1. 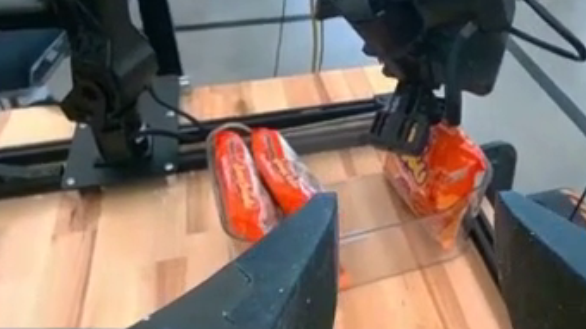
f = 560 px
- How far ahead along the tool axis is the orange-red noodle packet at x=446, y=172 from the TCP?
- 398 millimetres
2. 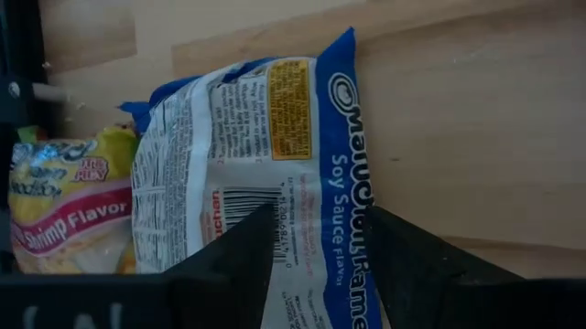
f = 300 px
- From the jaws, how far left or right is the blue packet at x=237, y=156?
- 29 millimetres to the left
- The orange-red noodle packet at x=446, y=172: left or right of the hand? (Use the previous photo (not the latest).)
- right
